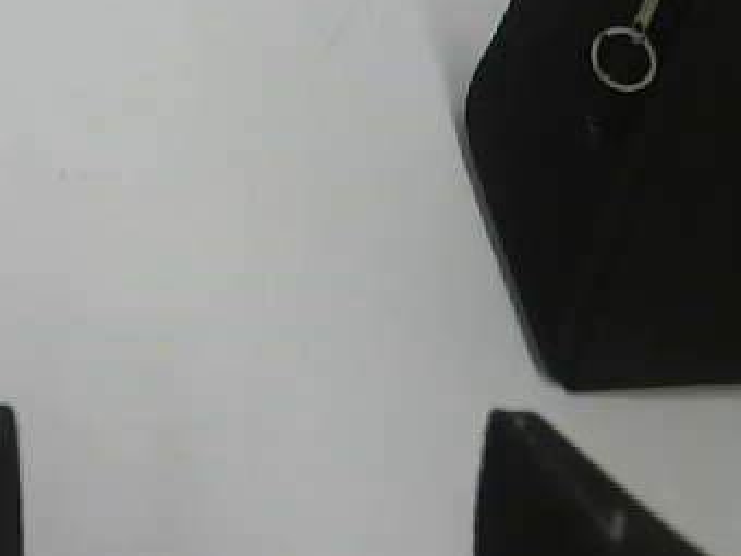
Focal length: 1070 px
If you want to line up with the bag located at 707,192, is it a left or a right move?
Right
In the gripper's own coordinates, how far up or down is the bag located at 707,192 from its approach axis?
47 mm down
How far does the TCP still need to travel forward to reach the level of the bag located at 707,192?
About 219 mm
